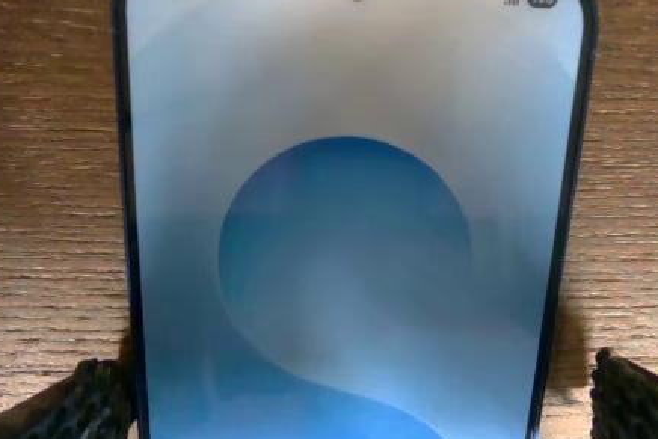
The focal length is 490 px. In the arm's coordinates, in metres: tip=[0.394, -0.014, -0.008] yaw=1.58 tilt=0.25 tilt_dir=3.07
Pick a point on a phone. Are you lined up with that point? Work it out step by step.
Phone: pixel (353, 85)
Going straight down, the gripper lands at: (361, 385)
Offset right in the image ≈ -0.001 m
Offset up in the image ≈ 0.056 m
Image right, in the arm's axes = (cos(yaw), sin(yaw)) = (cos(1.58), sin(1.58)) = (-0.009, 1.000)
Image up, in the arm's axes = (-sin(yaw), cos(yaw)) = (-1.000, -0.009)
Move = offset right × image right + offset up × image up = -0.001 × (-0.009, 1.000) + 0.056 × (-1.000, -0.009) = (-0.056, -0.002) m
New position = tip + move = (0.394, -0.014) + (-0.056, -0.002) = (0.338, -0.016) m
Distance to move = √((-0.056)² + (-0.002)²) = 0.056 m
Lined up (within 0.02 m)? 0.056 ≥ 0.02, so no
